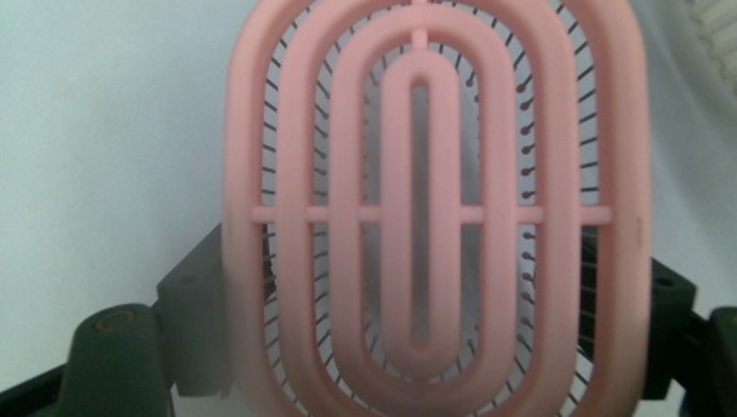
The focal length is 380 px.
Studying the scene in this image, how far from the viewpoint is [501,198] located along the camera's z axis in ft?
0.20

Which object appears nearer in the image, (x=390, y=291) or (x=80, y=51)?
(x=390, y=291)

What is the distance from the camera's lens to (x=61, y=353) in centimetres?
11.9

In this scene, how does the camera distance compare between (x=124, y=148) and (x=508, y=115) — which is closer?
(x=508, y=115)

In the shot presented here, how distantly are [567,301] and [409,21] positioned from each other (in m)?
0.05

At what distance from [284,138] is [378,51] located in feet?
0.07

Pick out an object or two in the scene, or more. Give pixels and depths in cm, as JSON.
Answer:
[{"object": "brush", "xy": [435, 216], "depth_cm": 6.1}]

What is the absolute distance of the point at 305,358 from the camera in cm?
6.3

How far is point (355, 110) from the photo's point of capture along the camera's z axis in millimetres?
64

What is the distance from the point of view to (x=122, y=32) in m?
0.13

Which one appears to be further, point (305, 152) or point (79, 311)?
point (79, 311)

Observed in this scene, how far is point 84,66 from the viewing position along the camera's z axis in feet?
0.41

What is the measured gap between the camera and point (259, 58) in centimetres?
7.0

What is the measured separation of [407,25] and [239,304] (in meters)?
0.06

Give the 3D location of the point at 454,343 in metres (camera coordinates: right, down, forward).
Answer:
(0.014, 0.022, 0.060)

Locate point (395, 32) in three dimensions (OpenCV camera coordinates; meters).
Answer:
(0.005, -0.030, 0.065)

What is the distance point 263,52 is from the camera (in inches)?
2.79
